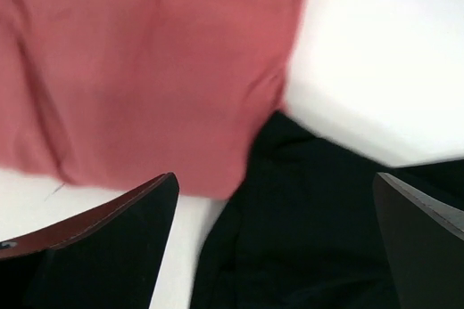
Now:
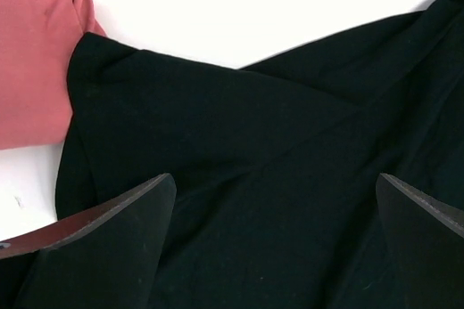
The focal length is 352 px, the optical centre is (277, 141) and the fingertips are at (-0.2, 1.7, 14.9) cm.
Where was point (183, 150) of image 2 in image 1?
[324, 238]
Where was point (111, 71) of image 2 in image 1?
[287, 150]
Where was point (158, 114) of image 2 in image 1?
[314, 199]
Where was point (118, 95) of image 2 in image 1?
[287, 173]
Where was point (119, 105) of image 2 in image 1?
[284, 183]
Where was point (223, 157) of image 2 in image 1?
[361, 255]
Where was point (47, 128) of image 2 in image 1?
[218, 184]
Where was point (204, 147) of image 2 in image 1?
[345, 241]
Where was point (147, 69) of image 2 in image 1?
[318, 155]
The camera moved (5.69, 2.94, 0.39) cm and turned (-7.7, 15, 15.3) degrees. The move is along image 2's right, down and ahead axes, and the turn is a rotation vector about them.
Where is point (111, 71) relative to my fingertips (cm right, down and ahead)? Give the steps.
Same point in image 1: (287, 150)
Lens distortion: small
Corrected for the turn = (287, 150) rotated by (7.7, -15, -15.3) degrees = (190, 112)
Parallax in x = 190 - 111 = 79 px
Pixels from centre = 190 - 277 = -87 px
Depth = (focal length * move right - pixels from centre * move ahead) / parallax = (352 * 5.69 - (-87) * 0.39) / 79 = (2002.88 - (-33.93)) / 79 = 2036.81 / 79 = 25.8 cm
Right of the camera = (x - centre x) * depth / focal length = (111 - 277) * 25.8 / 352 = -12.2 cm
Down from the camera = (y - centre y) * depth / focal length = (71 - 141) * 25.8 / 352 = -5.1 cm
Offset = (right, down, depth) - fingertips = (-12.2, -5.1, 25.8) - (-0.2, 1.7, 14.9) = (-12.0, -6.8, 10.9) cm
Between the fingers? no
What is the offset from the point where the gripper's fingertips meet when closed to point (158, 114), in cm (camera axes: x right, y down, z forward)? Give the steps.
Same point in image 1: (314, 199)
Lens distortion: small
Corrected for the turn = (314, 199) rotated by (7.7, -15, -15.3) degrees = (230, 152)
Parallax in x = 230 - 158 = 72 px
Pixels from centre = 230 - 277 = -47 px
Depth = (focal length * move right - pixels from centre * move ahead) / parallax = (352 * 5.69 - (-47) * 0.39) / 72 = (2002.88 - (-18.33)) / 72 = 2021.21 / 72 = 28.1 cm
Right of the camera = (x - centre x) * depth / focal length = (158 - 277) * 28.1 / 352 = -9.5 cm
Down from the camera = (y - centre y) * depth / focal length = (114 - 141) * 28.1 / 352 = -2.2 cm
Offset = (right, down, depth) - fingertips = (-9.5, -2.2, 28.1) - (-0.2, 1.7, 14.9) = (-9.3, -3.9, 13.2) cm
Between the fingers? no
